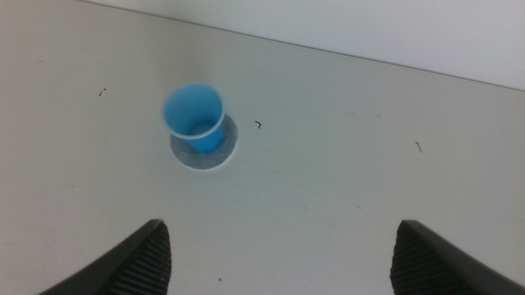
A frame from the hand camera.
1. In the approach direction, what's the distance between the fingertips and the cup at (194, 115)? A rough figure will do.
About 36 centimetres, forward only.
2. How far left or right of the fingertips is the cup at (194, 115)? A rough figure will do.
About 10 centimetres left, I think.
